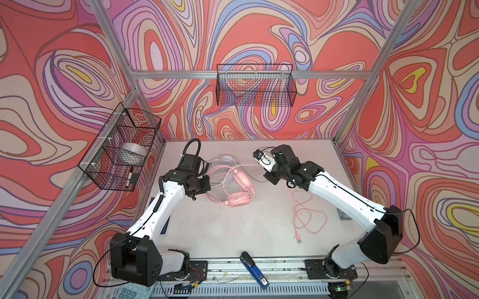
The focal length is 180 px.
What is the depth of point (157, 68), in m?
0.92
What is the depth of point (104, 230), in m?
0.74
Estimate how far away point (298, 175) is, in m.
0.56
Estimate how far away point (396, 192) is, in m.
0.79
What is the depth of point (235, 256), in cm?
77.9
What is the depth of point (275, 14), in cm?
77.6
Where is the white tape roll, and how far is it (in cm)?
(128, 153), 71.1 cm
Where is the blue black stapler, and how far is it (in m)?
(260, 277), 0.693 m
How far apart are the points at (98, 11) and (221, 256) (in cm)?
109.9
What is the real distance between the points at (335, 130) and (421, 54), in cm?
58.9
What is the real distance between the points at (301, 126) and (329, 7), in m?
0.62
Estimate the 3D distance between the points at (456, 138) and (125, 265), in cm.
100.1
